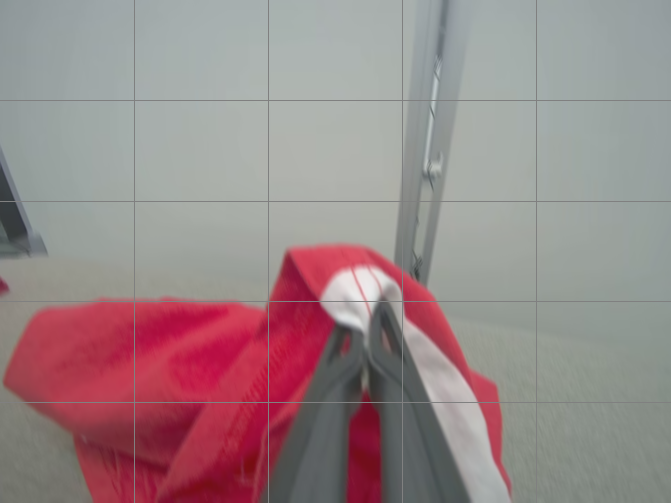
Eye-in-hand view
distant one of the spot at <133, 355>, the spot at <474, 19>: spot at <474, 19>
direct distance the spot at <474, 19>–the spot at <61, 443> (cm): 63.6
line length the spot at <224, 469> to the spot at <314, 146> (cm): 55.7
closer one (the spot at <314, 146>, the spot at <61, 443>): spot at <61, 443>
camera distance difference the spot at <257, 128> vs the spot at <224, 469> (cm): 51.6
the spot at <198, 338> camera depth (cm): 18.0
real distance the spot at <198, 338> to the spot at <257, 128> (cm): 52.0
